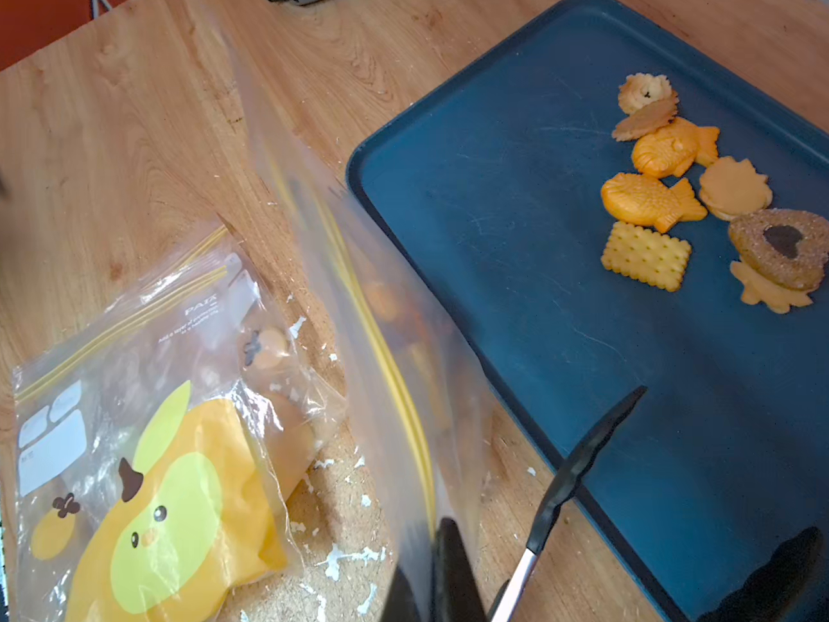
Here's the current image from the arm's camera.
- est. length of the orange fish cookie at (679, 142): 2.5 inches.
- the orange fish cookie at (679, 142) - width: 1.3 inches.
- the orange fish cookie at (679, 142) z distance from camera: 11.4 inches.
